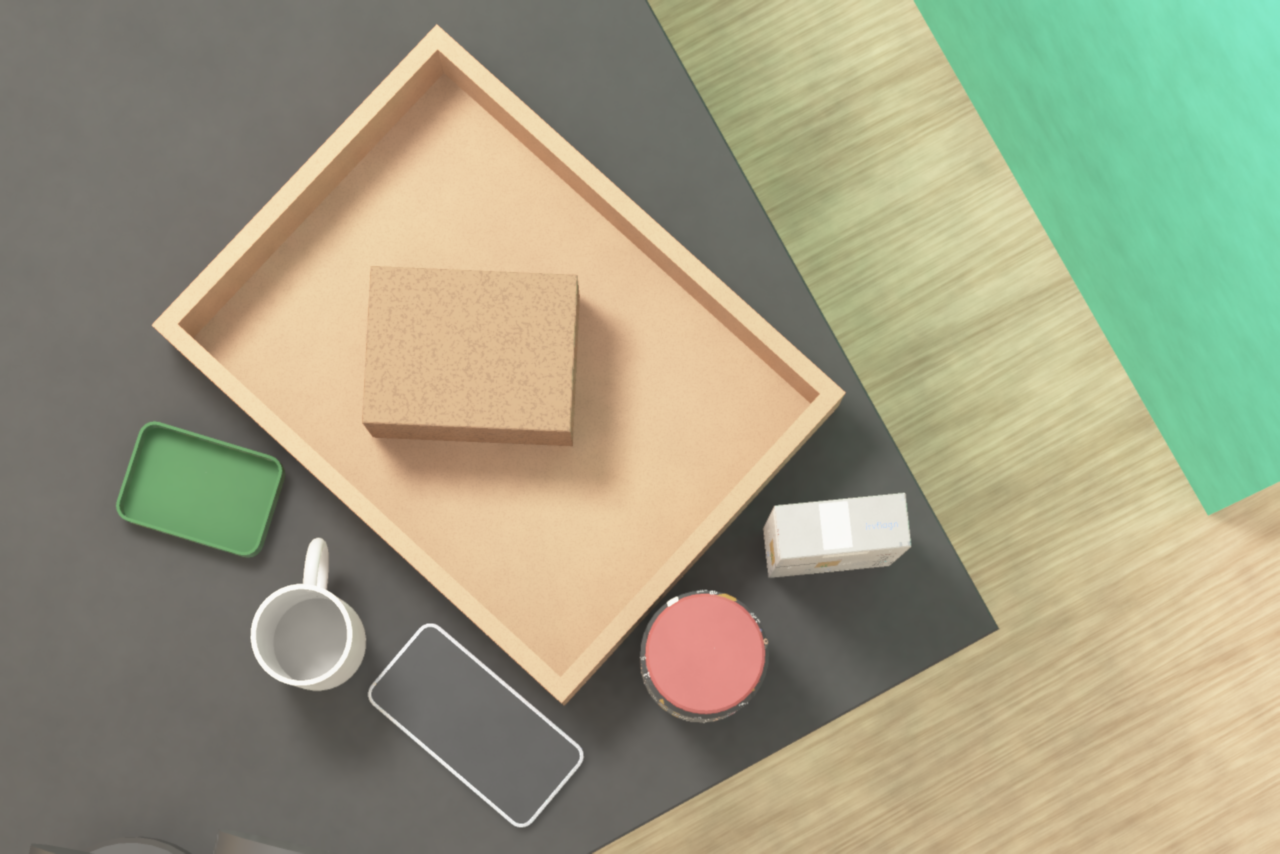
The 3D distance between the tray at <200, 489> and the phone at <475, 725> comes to 0.27 metres.
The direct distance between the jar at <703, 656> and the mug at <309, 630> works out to 0.31 metres.
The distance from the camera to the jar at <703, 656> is 2.03 metres.
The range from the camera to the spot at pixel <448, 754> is 2.13 metres.
